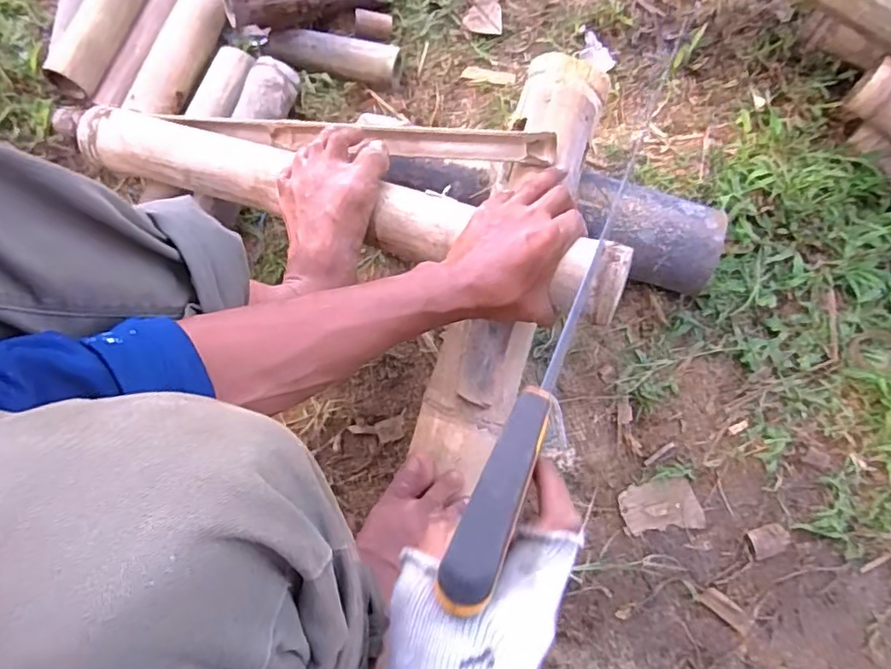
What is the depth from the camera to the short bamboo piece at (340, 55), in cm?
78.2
